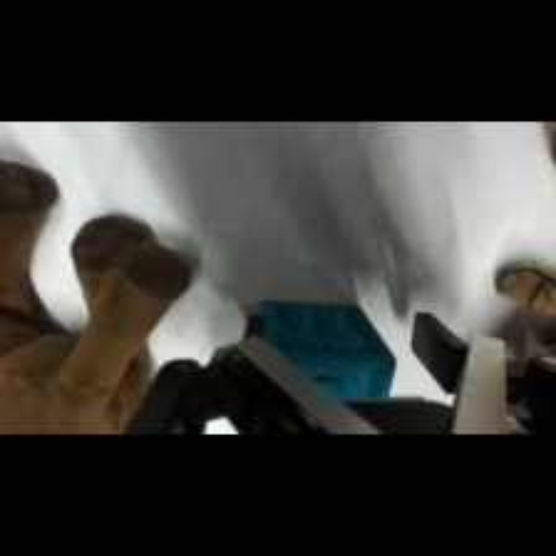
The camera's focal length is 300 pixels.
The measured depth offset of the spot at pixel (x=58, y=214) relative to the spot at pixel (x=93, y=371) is 0.022 m.
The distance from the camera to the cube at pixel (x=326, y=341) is 0.133 m.
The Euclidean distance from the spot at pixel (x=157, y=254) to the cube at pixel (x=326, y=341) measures 0.083 m.
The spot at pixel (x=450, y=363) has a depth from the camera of 0.120 m.
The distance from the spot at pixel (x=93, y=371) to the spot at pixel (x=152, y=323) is 0.031 m.
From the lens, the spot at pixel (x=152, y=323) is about 0.135 m away.
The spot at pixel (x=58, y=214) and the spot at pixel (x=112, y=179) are 0.035 m apart.
